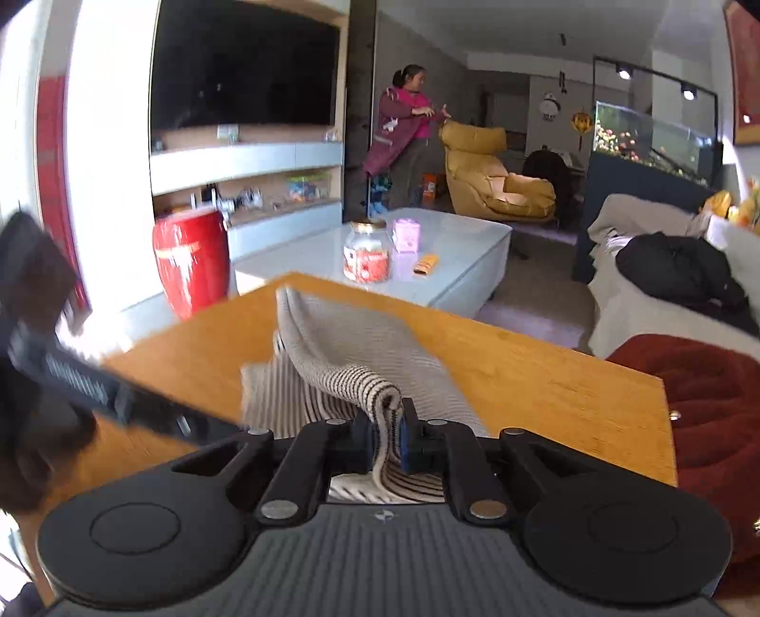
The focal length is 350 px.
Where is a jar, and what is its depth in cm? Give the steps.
Location: (368, 245)
Edges: (367, 219), (367, 282)
Span in the image = 282 - 219 = 63 px
Actual span ≈ 15.3 cm
Distance = focal length × actual span / span in the image = 350 × 15.3 / 63 = 85.0 cm
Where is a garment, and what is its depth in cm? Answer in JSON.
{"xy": [682, 271], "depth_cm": 77.0}
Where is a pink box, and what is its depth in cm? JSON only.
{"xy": [404, 228], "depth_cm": 105.7}
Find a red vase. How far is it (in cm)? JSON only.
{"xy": [191, 249], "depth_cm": 91.2}
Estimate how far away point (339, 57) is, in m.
2.349
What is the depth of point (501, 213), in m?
2.139
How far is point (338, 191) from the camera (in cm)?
293.3
